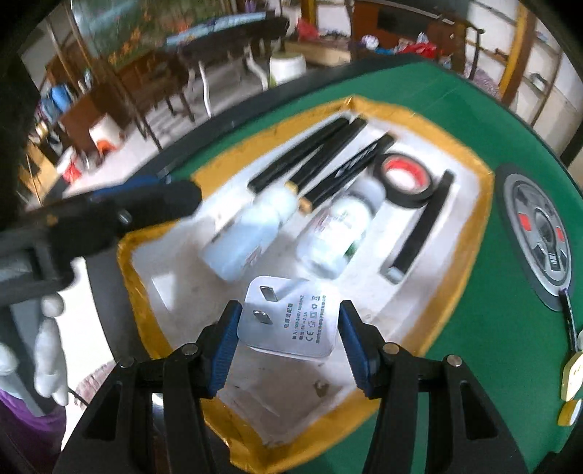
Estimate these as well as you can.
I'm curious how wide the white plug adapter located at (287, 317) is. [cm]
4.5 cm
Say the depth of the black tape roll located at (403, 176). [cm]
18.0 cm
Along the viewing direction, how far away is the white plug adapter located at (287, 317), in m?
0.097 m
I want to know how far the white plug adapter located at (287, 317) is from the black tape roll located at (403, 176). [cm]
16.5 cm
